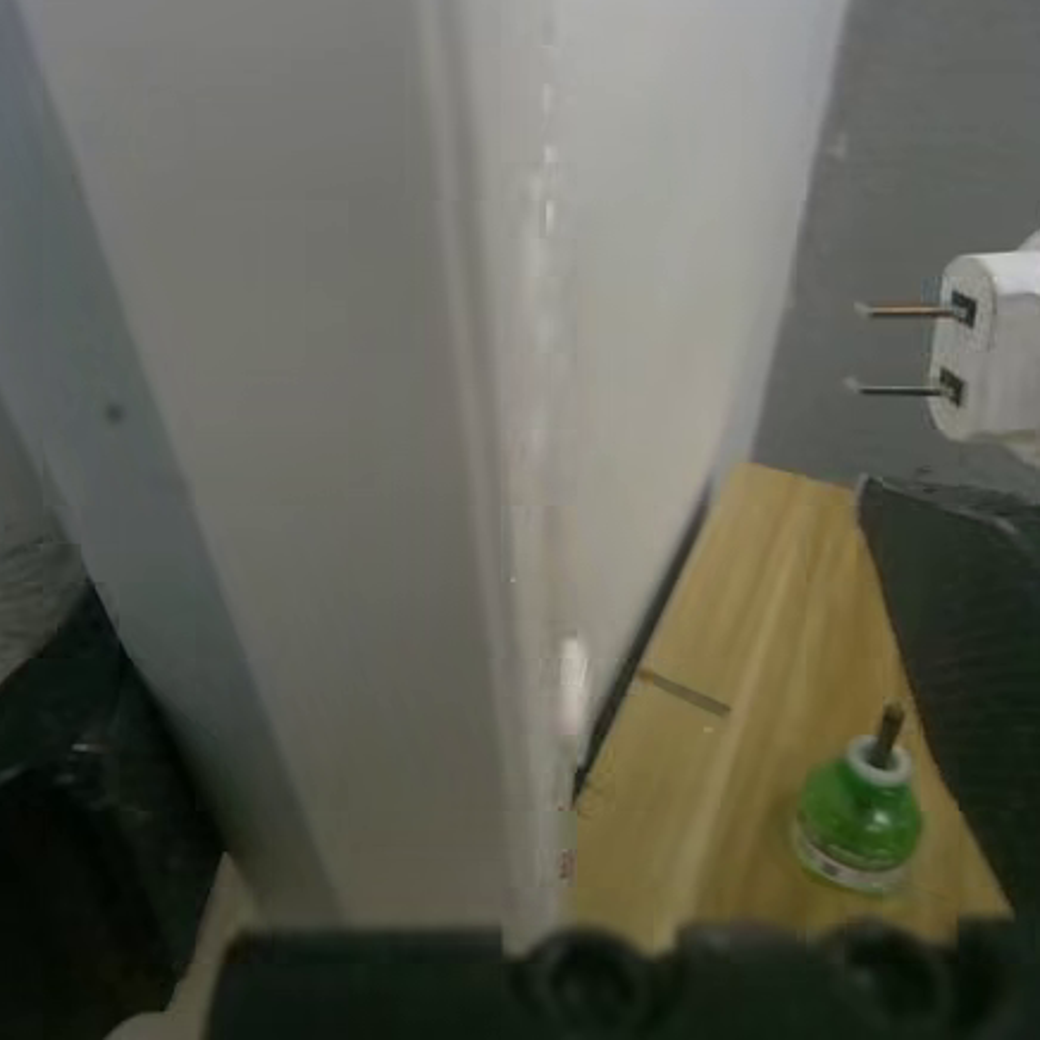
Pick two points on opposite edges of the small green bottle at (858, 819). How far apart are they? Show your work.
Real size: about 5.5 cm
Edge pixels: (858, 738), (858, 890)
Apparent size = 890 - 738 = 152 px
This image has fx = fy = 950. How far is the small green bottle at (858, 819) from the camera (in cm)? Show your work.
Depth = focal length * real size / apparent size = 950 * 5.5 / 152 = 34.4 cm
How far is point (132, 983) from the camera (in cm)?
7.1
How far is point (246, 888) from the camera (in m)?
0.080
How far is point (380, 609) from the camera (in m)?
0.064
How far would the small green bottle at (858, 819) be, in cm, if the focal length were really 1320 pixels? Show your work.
Depth = focal length * real size / apparent size = 1320 * 5.5 / 152 = 47.8 cm
